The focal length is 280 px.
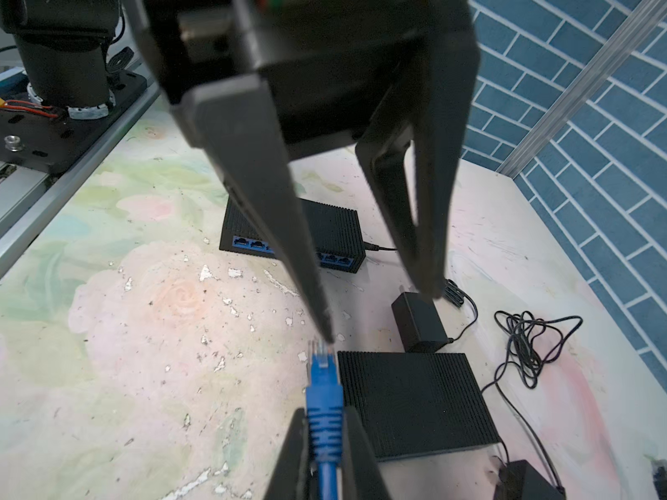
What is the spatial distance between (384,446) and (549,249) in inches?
20.03

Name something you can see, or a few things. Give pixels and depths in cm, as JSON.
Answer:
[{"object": "walls", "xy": [628, 151], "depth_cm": 52.1}, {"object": "tabletop", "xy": [109, 346], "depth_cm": 17.9}, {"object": "box", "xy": [413, 402], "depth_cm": 20.7}, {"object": "adapter", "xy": [417, 322], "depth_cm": 25.9}, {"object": "switch", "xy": [341, 225], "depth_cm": 30.3}, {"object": "plug", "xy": [323, 390], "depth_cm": 9.3}]

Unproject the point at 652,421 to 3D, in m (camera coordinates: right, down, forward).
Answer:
(0.375, 0.190, 0.338)

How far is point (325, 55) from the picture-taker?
75mm

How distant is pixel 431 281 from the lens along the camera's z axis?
0.351 feet

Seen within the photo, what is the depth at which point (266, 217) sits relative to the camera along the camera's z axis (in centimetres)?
7.8

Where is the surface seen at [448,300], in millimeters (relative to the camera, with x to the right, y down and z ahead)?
(134, 57, 334)

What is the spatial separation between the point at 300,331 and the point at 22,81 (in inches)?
14.99

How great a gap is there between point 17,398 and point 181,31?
0.671ft

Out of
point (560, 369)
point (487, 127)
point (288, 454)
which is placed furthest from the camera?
point (487, 127)

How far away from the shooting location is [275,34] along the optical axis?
0.071 m

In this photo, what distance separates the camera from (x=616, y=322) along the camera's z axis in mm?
478

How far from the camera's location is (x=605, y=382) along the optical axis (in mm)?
351

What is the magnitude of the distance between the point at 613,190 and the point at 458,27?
644mm

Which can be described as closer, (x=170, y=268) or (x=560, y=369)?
(x=170, y=268)

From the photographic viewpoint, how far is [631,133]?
1.721 ft

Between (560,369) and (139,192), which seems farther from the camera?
(560,369)

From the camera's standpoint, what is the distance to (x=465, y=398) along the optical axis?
22.6 cm
